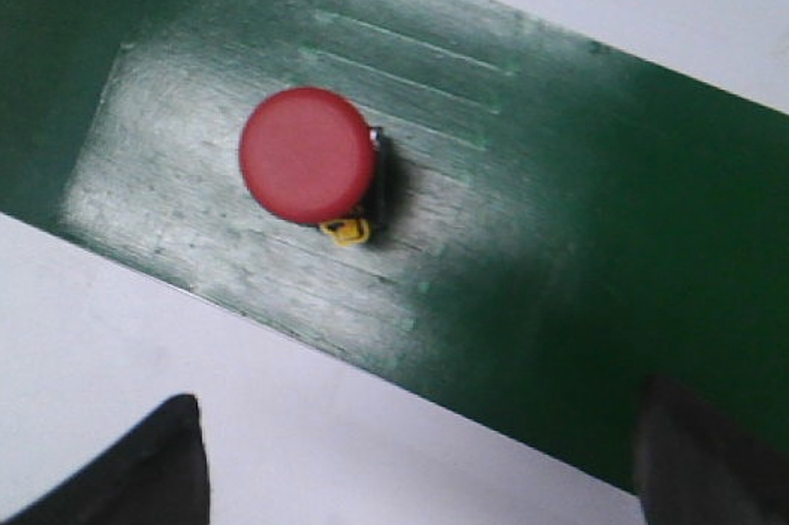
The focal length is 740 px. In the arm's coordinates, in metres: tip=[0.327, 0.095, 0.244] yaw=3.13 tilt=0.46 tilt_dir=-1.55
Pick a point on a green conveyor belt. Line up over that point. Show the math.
Green conveyor belt: pixel (608, 222)
Spot straight below the gripper: (436, 370)
Gap right in the image ≈ 0.063 m
Gap up in the image ≈ 0.053 m
Image right, in the arm's axes = (cos(yaw), sin(yaw)) = (cos(3.13), sin(3.13)) = (-1.000, 0.012)
Image up, in the arm's axes = (-sin(yaw), cos(yaw)) = (-0.012, -1.000)
Move = gap right × image right + gap up × image up = 0.063 × (-1.000, 0.012) + 0.053 × (-0.012, -1.000) = (-0.064, -0.052) m
Goal = tip + move = (0.327, 0.095) + (-0.064, -0.052) = (0.263, 0.043) m
Distance to move = √((-0.064)² + (-0.052)²) = 0.082 m
Lined up already (within 0.02 m)? 0.082 ≥ 0.02, so no
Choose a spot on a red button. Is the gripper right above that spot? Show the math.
Red button: pixel (306, 153)
Spot straight below the gripper: (436, 370)
Gap right in the image ≈ -0.033 m
Gap up in the image ≈ 0.064 m
Image right, in the arm's axes = (cos(yaw), sin(yaw)) = (cos(3.13), sin(3.13)) = (-1.000, 0.012)
Image up, in the arm's axes = (-sin(yaw), cos(yaw)) = (-0.012, -1.000)
Move = gap right × image right + gap up × image up = -0.033 × (-1.000, 0.012) + 0.064 × (-0.012, -1.000) = (0.032, -0.064) m
Goal = tip + move = (0.327, 0.095) + (0.032, -0.064) = (0.359, 0.031) m
Distance to move = √(0.032² + (-0.064)²) = 0.072 m
Lined up (within 0.02 m)? 0.072 ≥ 0.02, so no
